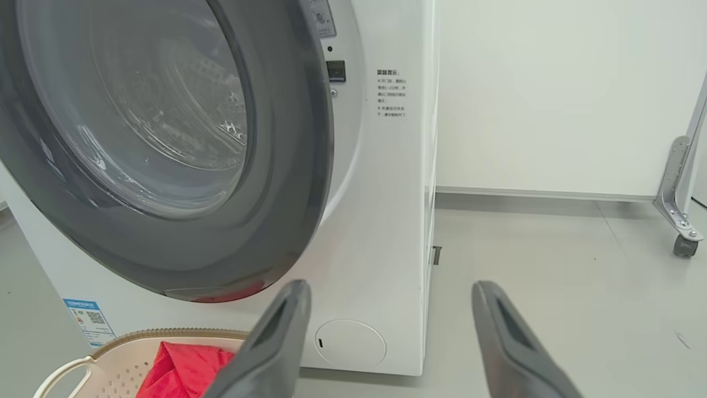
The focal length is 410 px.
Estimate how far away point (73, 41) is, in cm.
43.1
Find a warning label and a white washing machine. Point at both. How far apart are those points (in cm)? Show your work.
Warning label: pixel (84, 309), depth ≈ 60.9 cm
White washing machine: pixel (200, 85), depth ≈ 44.5 cm
Difference in the image plane ≈ 36.1 cm
Depth difference = 60.9 − 44.5 = 16.4 cm
Distance = √(difference in the image plane² + depth difference²) = √(36.1² + 16.4²) = 39.7 cm
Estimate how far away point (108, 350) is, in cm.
50.7
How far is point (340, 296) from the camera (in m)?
0.521
